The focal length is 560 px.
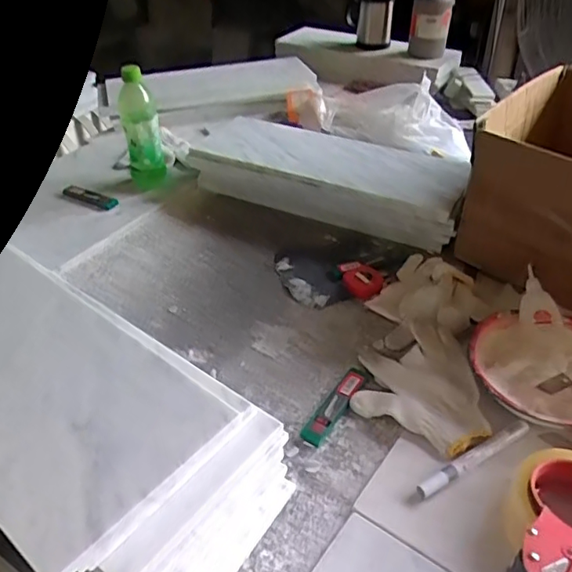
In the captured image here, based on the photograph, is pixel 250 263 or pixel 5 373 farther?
pixel 250 263

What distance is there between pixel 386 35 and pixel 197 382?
1268 millimetres

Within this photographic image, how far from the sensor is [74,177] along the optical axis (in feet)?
3.72

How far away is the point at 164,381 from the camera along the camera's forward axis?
0.43 metres

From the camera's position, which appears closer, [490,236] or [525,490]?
[525,490]

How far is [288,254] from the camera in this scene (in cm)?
87.6

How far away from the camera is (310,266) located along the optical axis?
0.84 metres

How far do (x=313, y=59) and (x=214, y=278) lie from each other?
1062 millimetres

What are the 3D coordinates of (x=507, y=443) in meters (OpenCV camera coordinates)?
(0.226, 0.161, 0.576)

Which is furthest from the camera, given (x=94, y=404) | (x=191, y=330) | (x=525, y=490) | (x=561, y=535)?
(x=191, y=330)

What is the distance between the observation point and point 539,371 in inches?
23.90

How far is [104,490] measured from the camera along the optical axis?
357 millimetres

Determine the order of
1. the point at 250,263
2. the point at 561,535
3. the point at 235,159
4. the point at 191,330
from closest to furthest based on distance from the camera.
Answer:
the point at 561,535 → the point at 191,330 → the point at 250,263 → the point at 235,159

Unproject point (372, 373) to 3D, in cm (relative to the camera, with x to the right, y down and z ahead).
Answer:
(10.3, 10.4, 67.3)

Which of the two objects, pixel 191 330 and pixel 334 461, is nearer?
pixel 334 461

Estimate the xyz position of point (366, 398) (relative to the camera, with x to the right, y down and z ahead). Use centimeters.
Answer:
(9.0, 12.6, 62.9)

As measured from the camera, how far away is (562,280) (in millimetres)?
722

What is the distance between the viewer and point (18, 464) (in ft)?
1.21

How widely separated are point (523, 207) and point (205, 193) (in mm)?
568

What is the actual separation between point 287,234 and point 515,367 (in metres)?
0.45

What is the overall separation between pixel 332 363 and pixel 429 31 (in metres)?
1.15

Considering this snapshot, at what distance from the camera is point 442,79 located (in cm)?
136.8

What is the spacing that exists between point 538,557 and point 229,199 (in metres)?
0.77
